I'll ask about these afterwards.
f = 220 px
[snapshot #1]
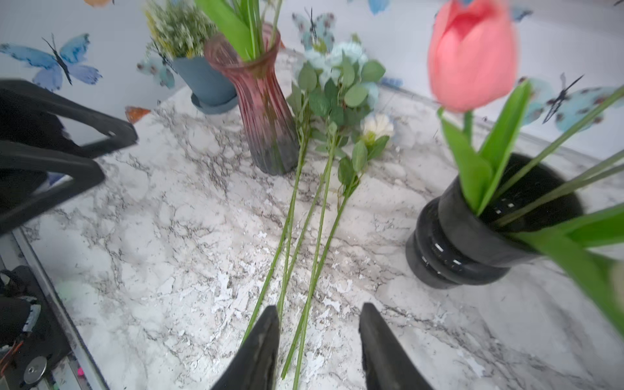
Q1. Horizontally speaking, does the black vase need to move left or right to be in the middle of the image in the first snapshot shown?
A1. Left.

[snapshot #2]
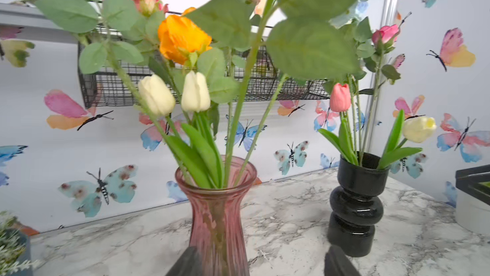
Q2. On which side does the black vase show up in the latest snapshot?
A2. Right.

